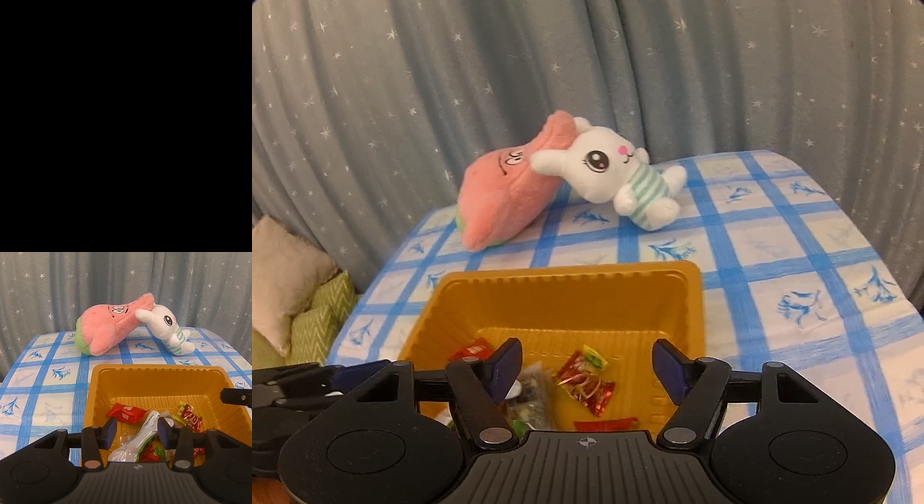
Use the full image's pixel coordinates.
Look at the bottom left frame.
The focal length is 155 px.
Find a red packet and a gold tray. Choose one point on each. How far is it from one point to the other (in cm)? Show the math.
Red packet: at (126, 415), depth ≈ 25.0 cm
Gold tray: at (214, 384), depth ≈ 30.5 cm
Difference in the image plane ≈ 19.0 cm
Depth difference = 30.5 − 25.0 = 5.5 cm
Straight-line distance = √(difference in the image plane² + depth difference²) = √(19.0² + 5.5²) = 19.8 cm
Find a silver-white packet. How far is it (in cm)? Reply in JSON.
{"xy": [140, 438], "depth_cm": 21.6}
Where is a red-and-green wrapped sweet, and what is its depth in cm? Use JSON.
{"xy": [150, 454], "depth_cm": 21.0}
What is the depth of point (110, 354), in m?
0.43
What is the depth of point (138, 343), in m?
0.48
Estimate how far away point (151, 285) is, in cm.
51.0
